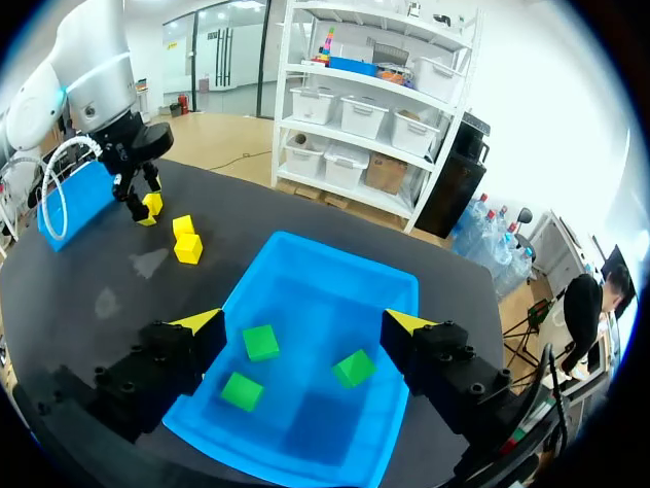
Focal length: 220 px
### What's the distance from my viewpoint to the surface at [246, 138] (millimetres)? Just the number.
2197

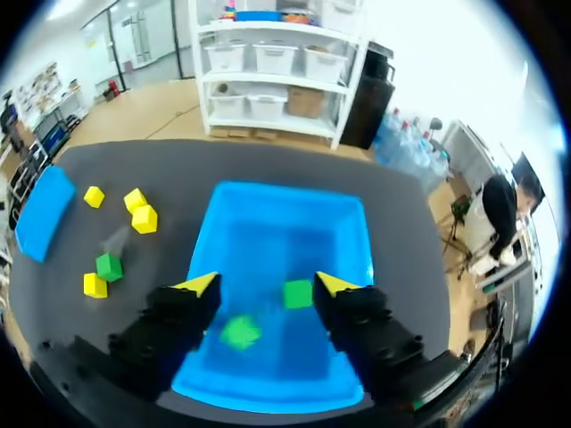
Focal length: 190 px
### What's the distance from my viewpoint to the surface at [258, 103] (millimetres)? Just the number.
1229

